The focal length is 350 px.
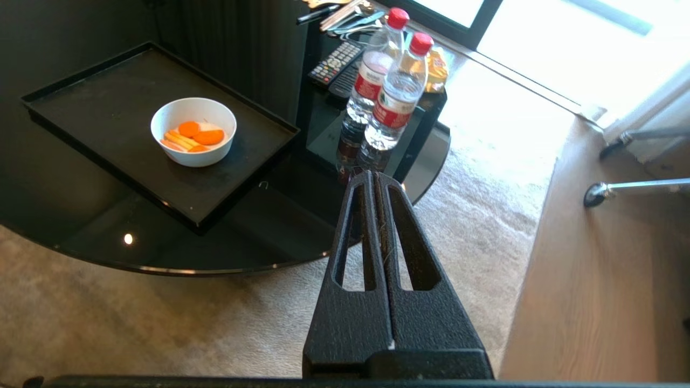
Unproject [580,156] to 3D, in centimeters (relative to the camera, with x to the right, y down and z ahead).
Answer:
(103.5, -17.5, 151.4)

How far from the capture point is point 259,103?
65.9 centimetres

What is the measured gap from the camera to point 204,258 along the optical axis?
0.459 meters

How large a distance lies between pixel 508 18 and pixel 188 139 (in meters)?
1.807

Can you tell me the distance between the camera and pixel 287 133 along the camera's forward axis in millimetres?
616

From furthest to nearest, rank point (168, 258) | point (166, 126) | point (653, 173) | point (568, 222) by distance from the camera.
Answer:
point (653, 173), point (568, 222), point (166, 126), point (168, 258)

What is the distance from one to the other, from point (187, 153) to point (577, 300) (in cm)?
119.5

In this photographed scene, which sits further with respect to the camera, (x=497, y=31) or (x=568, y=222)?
(x=497, y=31)

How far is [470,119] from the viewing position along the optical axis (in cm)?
148.3

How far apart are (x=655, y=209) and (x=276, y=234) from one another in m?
1.653

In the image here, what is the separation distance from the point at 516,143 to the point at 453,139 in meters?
0.301

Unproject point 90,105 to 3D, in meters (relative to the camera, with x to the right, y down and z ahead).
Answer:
(-0.421, -0.149, 0.561)

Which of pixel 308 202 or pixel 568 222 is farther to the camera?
pixel 568 222

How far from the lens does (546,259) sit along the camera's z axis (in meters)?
1.151

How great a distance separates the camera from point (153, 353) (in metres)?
0.751

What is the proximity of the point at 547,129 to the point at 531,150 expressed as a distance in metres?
0.206

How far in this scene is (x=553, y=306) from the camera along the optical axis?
41.56 inches

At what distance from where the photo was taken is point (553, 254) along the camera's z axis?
3.848 ft

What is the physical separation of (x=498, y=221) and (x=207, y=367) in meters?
0.981

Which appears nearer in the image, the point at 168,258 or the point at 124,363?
the point at 168,258

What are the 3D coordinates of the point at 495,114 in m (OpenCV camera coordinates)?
(0.664, -0.365, 1.542)

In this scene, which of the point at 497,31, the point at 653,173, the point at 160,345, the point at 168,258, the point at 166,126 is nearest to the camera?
the point at 168,258

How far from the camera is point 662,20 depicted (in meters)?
1.452
